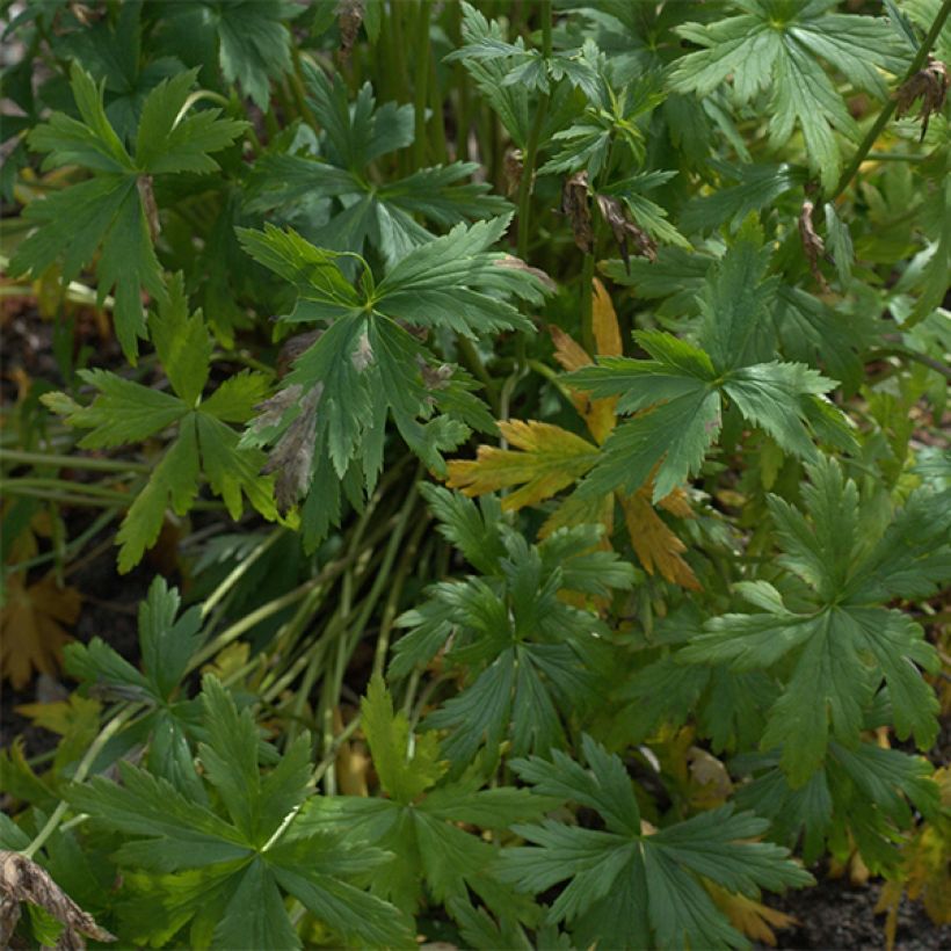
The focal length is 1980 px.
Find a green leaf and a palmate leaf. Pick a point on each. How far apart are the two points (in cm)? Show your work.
Green leaf: at (836, 623), depth: about 68.2 cm
Palmate leaf: at (380, 357), depth: about 67.2 cm
Offset in the image plane: about 18.1 cm
Depth offset = 68.2 - 67.2 = 1.0 cm
Straight-line distance = sqrt(offset in the image plane^2 + depth offset^2) = sqrt(18.1^2 + 1.0^2) = 18.1 cm
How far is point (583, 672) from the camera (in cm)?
72.1
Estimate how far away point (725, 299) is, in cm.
68.8
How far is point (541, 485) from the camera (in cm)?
73.2
